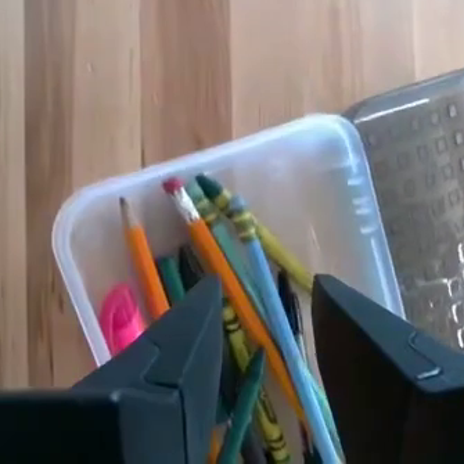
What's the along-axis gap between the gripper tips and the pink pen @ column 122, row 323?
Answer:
4.6 cm from the fingertips.
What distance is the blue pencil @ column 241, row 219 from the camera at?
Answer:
Somewhere near 19.0 cm.
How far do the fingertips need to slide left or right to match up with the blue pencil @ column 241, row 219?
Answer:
Just about 0.4 cm to the left.
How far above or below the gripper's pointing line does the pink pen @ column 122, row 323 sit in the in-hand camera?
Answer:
I'd say 3.9 cm down.
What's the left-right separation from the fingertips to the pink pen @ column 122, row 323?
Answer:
Something like 4.9 cm to the left.
